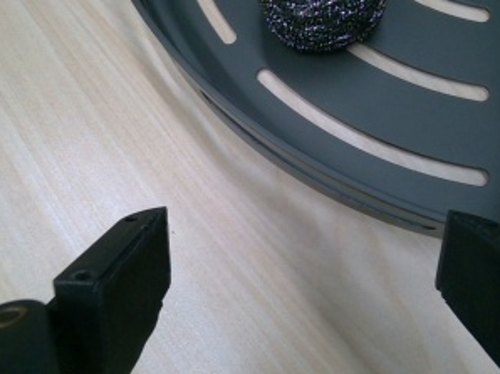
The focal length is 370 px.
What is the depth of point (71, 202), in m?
0.181
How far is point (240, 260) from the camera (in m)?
0.169
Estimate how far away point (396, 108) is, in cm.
17.2
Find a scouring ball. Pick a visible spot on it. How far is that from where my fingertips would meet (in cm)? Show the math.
Where the fingertips would meet: at (296, 222), depth ≈ 11.2 cm
Scouring ball: at (319, 25), depth ≈ 15.6 cm
Forward = object depth − fingertip depth = 15.6 − 11.2 = 4.4 cm
Right of the fingertips ≈ 1.3 cm
Down from the fingertips ≈ -8.2 cm
Total distance = √(forward² + right² + down²) = √(4.4² + 1.3² + (-8.2)²) = 9.4 cm
